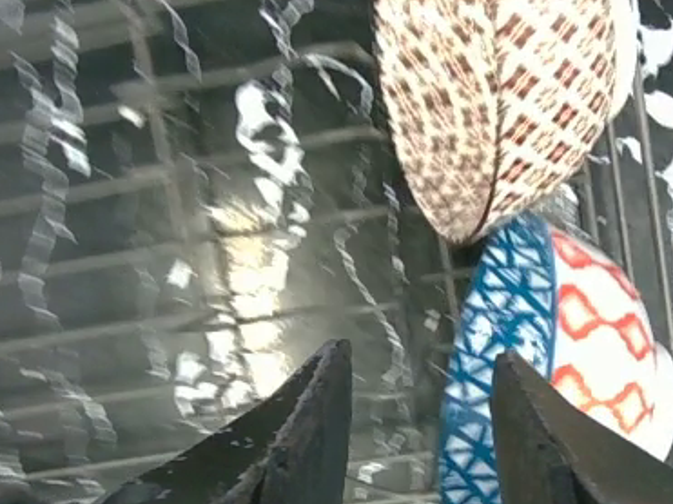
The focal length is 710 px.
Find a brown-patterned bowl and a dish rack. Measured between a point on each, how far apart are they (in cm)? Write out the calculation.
Brown-patterned bowl: at (503, 22), depth ~ 17.7 cm
Dish rack: at (189, 171), depth ~ 32.1 cm
Offset across the image ~ 12.7 cm
Depth offset = 32.1 - 17.7 = 14.4 cm
Distance = sqrt(offset across the image**2 + depth offset**2) = sqrt(12.7**2 + 14.4**2) = 19.2 cm
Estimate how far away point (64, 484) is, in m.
0.345
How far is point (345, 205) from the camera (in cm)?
31.9
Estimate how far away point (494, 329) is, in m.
0.204
